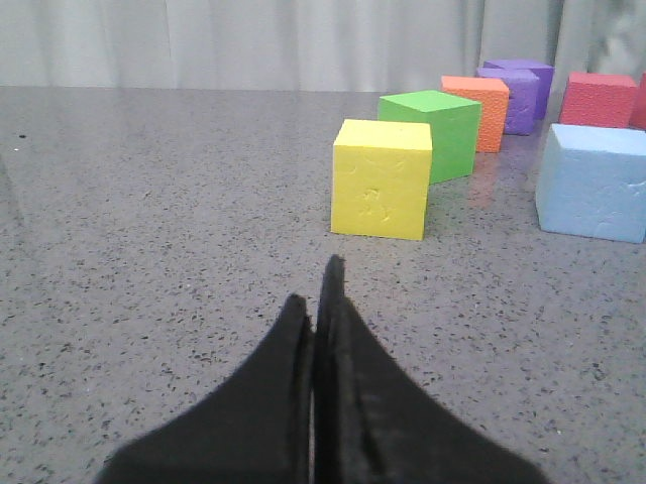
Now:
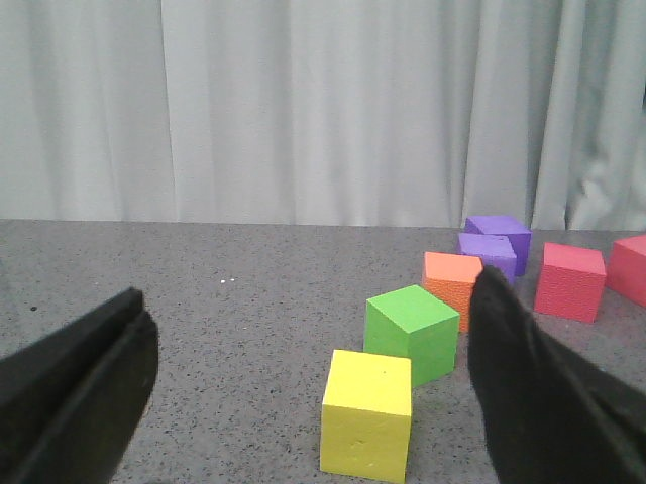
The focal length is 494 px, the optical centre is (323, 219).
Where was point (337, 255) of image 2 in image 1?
[345, 108]
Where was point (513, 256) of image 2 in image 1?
[536, 78]
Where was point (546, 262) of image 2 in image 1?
[571, 81]
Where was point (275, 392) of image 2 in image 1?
[281, 187]
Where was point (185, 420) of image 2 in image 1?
[185, 202]
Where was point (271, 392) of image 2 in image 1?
[277, 187]
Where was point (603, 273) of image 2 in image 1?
[633, 86]
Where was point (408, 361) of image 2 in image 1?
[427, 124]
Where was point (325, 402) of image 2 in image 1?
[336, 147]
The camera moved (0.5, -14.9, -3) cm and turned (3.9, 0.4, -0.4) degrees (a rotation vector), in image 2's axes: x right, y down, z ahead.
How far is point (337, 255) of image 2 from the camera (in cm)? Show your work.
Match in image 1: (345, 108)
Lens distortion: small
Corrected for the turn = (345, 108) rotated by (-3.9, -0.4, 0.4) degrees = (342, 143)
Disparity in y = 143 - 255 = -112 px
Pixels from centre = 143 - 219 = -76 px
Depth = (focal length * move down - pixels from centre * move ahead) / disparity = (494 * (-14.9) - (-76) * (-3)) / (-112) = (-7360.6 - 228) / (-112) = -7588.6 / (-112) = 67.8 cm
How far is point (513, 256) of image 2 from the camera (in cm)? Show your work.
Match in image 1: (536, 78)
Lens distortion: small
Corrected for the turn = (536, 78) rotated by (-3.9, -0.4, 0.4) degrees = (529, 116)
Disparity in y = 116 - 256 = -140 px
Pixels from centre = 116 - 219 = -103 px
Depth = (focal length * move down - pixels from centre * move ahead) / disparity = (494 * (-14.9) - (-103) * (-3)) / (-140) = (-7360.6 - 309) / (-140) = -7669.6 / (-140) = 54.8 cm
